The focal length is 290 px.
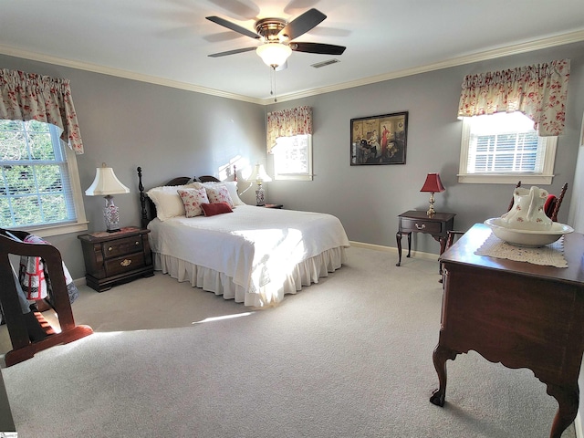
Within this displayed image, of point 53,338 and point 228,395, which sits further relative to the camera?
point 53,338

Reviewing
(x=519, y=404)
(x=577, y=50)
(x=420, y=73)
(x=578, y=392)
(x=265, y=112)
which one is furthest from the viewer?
(x=265, y=112)

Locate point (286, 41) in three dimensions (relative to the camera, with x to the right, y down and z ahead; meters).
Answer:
(-0.05, -1.50, 2.47)

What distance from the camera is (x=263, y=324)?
2.50 meters

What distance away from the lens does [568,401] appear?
48.9 inches

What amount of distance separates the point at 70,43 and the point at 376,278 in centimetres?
392

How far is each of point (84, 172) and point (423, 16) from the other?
378 cm

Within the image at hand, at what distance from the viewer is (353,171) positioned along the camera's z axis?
14.9ft

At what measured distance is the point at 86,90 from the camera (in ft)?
10.9

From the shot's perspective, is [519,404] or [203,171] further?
[203,171]

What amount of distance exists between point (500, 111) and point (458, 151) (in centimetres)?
57

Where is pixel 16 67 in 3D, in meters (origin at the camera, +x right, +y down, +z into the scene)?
(-2.71, -1.49, 2.88)

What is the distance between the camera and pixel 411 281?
331cm

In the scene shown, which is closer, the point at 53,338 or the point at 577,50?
the point at 53,338

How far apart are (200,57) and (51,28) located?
1.28 metres

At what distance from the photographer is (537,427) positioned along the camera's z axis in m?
1.47

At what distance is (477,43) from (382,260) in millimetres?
2672

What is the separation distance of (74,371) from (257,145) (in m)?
4.25

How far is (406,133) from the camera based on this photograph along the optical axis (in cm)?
397

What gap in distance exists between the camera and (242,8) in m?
2.26

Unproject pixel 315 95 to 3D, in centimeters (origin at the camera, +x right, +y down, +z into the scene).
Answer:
(38, -201, 475)

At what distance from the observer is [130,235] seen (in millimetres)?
3385

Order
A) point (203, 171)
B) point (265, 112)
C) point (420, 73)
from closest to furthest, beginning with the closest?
point (420, 73)
point (203, 171)
point (265, 112)
